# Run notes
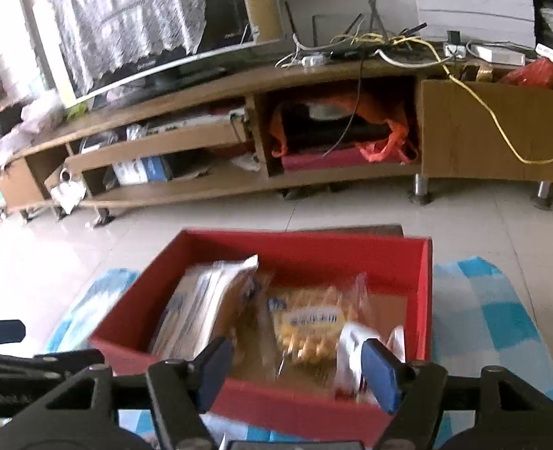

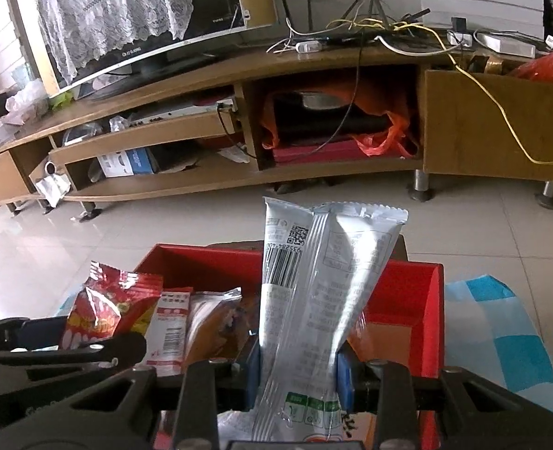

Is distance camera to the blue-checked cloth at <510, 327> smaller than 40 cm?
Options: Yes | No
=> Yes
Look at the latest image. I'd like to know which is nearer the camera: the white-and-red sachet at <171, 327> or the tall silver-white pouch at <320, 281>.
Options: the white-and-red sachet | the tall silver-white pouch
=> the tall silver-white pouch
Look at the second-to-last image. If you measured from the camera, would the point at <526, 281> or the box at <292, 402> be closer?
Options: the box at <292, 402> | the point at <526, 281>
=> the box at <292, 402>
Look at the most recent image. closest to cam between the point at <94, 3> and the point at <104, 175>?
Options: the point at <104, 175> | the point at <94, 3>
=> the point at <94, 3>
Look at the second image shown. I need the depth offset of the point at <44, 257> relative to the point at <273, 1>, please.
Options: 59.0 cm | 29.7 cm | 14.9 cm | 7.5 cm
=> 29.7 cm
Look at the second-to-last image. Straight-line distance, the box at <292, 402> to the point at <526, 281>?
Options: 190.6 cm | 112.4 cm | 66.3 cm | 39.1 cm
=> 66.3 cm
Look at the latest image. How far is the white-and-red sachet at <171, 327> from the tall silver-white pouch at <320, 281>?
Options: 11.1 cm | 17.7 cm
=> 17.7 cm
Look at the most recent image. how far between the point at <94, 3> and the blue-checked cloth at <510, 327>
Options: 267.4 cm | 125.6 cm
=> 125.6 cm
